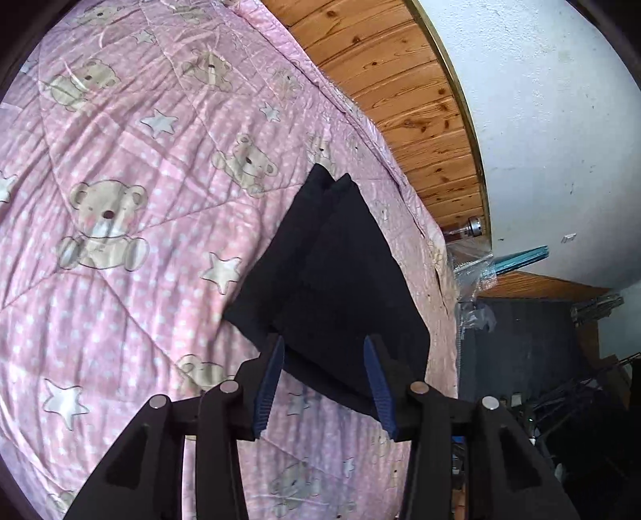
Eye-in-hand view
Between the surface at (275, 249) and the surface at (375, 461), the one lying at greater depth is the surface at (375, 461).
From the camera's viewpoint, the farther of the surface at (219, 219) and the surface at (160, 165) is the surface at (219, 219).
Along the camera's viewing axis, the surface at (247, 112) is 20.0 cm out.
